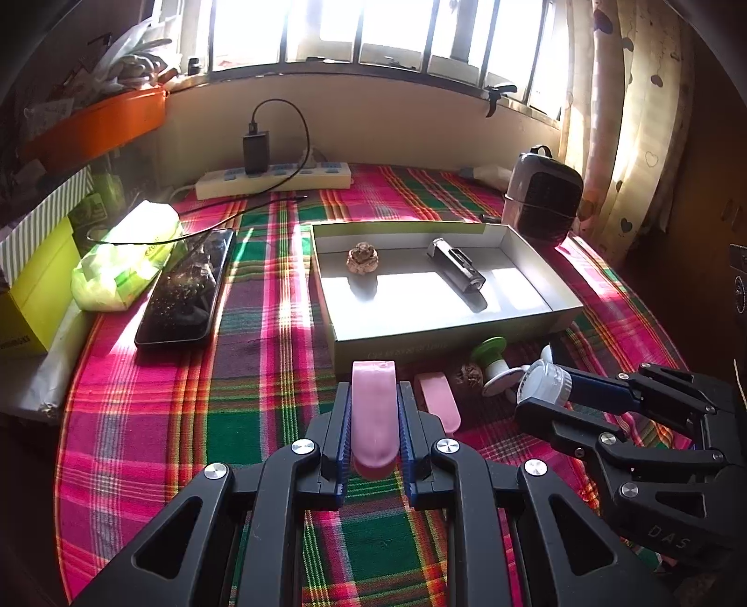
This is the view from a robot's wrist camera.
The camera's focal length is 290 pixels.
Input: Suppose the gripper picks items starting from the bottom of the frame and working up. Which of the charger or the black phone does it pick second? Format: JSON
Output: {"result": "the charger"}
Input: If I drag the walnut straight away from the black phone, which way does it move in the image, left or right? Format: JSON
Output: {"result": "right"}
Input: Suppose the arm on whichever side of the frame is closer handles the charger. Is that the right-side arm? Format: JSON
Output: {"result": "no"}
Input: To push the green-topped white holder at (490,357) off the farther of the photo's left and right edges, which side of it do I poke, right or left? Format: JSON
Output: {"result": "right"}
Input: If a hook dragged the charger horizontally until it lined up with the picture's centre, would it move left or right? Format: JSON
Output: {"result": "right"}
